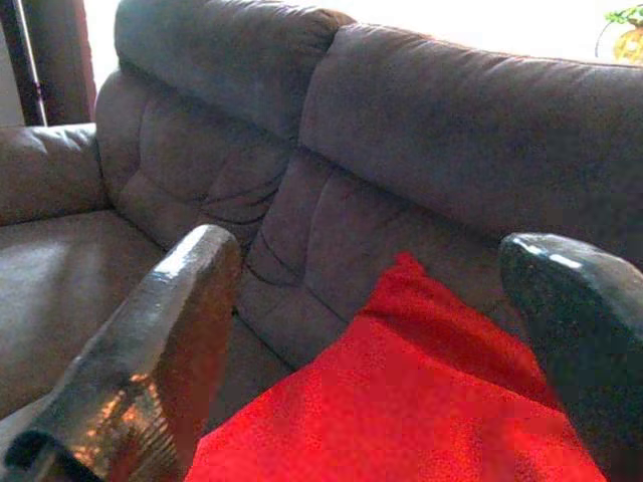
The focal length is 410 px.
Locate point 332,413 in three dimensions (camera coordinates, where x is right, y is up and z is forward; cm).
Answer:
(1.1, -18.0, 41.1)

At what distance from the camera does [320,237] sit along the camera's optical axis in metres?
0.59

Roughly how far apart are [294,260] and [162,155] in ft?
1.35

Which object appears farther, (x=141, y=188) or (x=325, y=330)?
(x=141, y=188)

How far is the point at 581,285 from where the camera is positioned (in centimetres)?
6.9

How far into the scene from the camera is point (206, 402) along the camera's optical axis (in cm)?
7.2

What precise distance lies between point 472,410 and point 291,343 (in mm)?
288

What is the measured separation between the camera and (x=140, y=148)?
883mm

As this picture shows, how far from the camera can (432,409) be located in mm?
398

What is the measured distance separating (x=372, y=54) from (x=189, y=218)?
1.509 feet

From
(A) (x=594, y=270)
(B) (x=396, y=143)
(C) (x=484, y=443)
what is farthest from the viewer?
(B) (x=396, y=143)

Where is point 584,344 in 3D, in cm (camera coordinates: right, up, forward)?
(4.5, -1.9, 7.0)

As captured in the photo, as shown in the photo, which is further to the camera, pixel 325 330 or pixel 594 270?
pixel 325 330

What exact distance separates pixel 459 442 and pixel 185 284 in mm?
380

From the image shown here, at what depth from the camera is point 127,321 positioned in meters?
0.06

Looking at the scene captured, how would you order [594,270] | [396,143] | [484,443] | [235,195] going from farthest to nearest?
[235,195] → [396,143] → [484,443] → [594,270]

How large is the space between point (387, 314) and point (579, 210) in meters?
0.23

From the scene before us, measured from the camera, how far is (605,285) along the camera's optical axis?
0.218ft

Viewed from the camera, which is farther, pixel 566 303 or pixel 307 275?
pixel 307 275

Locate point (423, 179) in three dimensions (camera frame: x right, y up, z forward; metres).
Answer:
(0.121, 0.067, 0.480)

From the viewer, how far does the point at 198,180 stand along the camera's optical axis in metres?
0.77

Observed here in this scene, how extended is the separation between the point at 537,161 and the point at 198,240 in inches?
15.91

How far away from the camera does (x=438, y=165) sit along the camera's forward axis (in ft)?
1.53
